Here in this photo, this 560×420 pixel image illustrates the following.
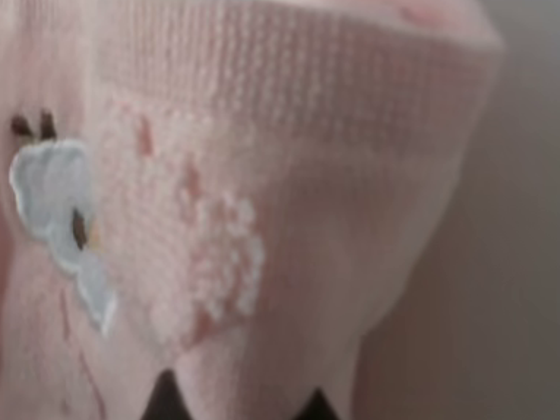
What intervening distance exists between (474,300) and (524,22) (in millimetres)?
49

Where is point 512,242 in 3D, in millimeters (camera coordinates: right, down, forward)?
(40, 5, 156)

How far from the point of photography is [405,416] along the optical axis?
0.566ft

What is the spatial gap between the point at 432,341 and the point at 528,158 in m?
0.039

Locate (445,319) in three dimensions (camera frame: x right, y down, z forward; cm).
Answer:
(3.0, 2.0, 16.6)

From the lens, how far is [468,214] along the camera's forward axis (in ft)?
0.534

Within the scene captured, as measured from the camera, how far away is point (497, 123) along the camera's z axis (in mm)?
158

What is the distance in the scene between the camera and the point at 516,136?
15.5 cm

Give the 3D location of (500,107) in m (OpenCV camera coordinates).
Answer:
(0.038, -0.018, 0.158)

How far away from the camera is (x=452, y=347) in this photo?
165 millimetres

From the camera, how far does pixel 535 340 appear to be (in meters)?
0.152

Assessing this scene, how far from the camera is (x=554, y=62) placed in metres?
0.150

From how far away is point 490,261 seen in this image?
0.160 meters

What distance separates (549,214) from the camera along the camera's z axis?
15.1 cm
